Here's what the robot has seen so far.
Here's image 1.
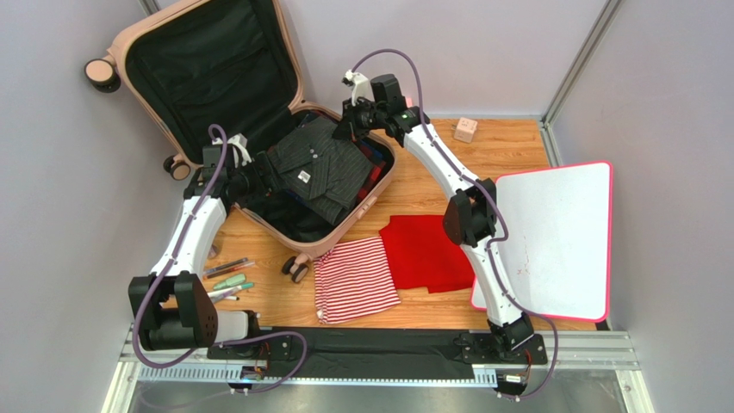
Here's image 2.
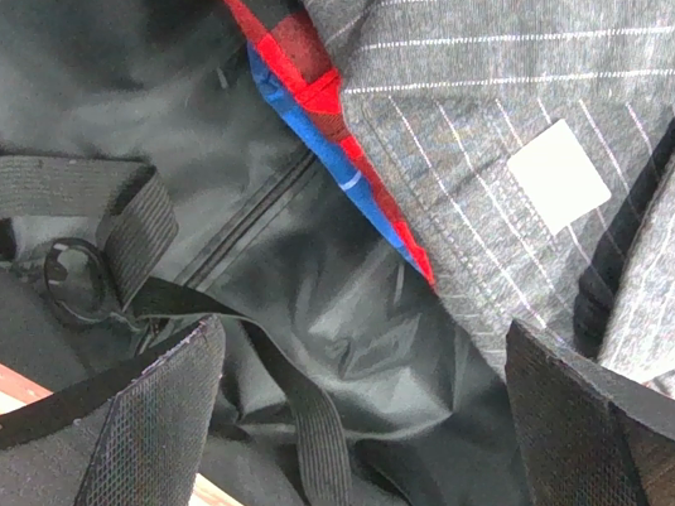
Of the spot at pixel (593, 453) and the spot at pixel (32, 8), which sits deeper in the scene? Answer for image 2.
spot at pixel (32, 8)

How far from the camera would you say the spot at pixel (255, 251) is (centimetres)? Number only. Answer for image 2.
27.8

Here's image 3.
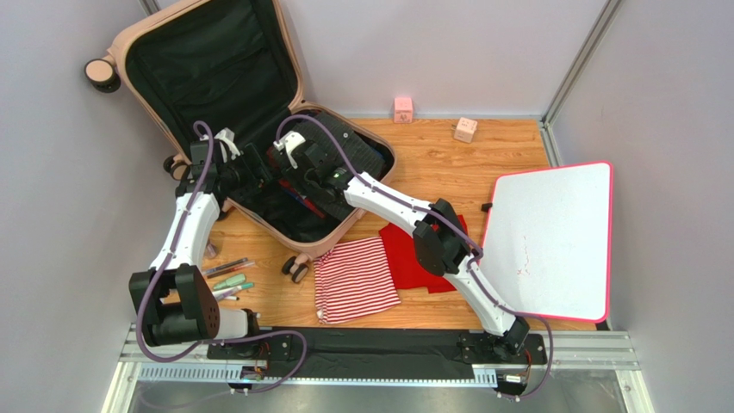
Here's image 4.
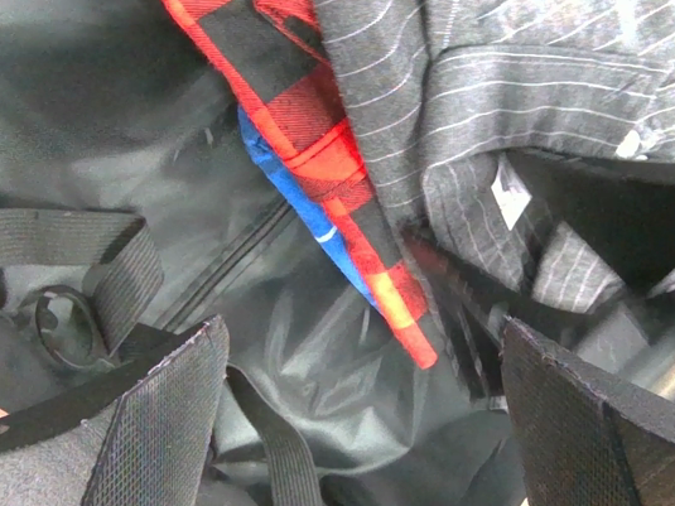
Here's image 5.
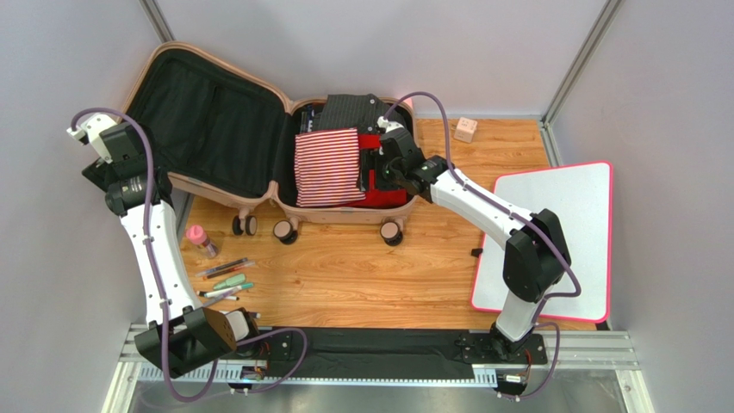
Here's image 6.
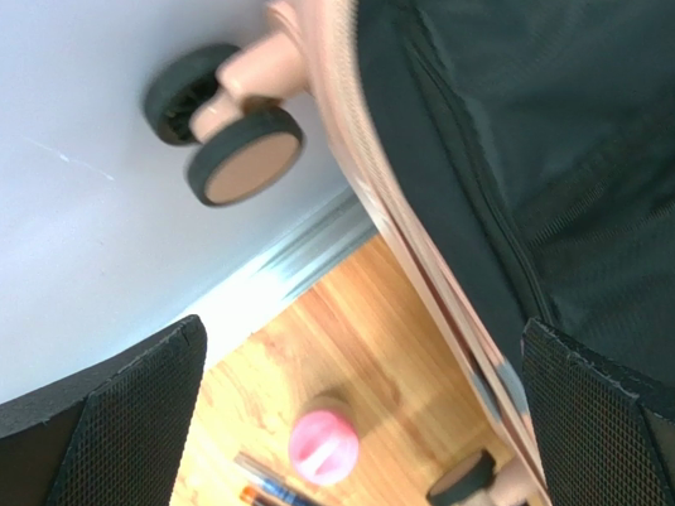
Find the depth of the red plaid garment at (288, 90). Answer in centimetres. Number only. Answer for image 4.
21.6

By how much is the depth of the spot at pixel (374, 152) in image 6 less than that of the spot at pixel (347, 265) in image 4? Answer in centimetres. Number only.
8.8

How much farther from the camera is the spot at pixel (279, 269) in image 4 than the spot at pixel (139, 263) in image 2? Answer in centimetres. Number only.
7.7

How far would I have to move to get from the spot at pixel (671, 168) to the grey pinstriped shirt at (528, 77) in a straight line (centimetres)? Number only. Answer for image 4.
6.1

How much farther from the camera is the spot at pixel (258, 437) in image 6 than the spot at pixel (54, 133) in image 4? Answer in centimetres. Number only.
20.3

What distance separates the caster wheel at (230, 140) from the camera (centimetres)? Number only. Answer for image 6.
21.3

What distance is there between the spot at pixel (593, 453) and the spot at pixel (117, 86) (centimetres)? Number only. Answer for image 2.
21.6

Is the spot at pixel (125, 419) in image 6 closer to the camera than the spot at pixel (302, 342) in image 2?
Yes

